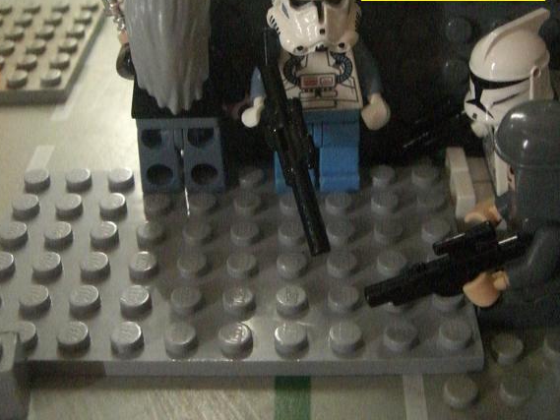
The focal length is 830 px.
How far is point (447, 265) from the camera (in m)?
0.114
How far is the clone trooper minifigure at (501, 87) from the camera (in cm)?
14.1
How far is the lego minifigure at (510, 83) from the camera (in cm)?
14.1
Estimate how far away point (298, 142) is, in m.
0.131
